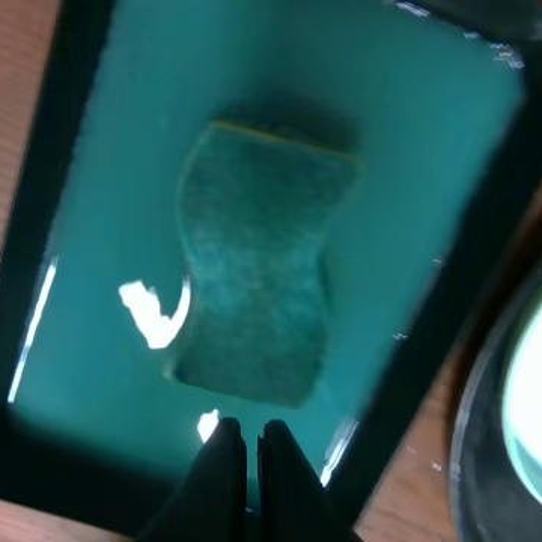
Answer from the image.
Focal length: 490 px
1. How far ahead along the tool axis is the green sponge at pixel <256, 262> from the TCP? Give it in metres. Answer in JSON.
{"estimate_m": 0.122}
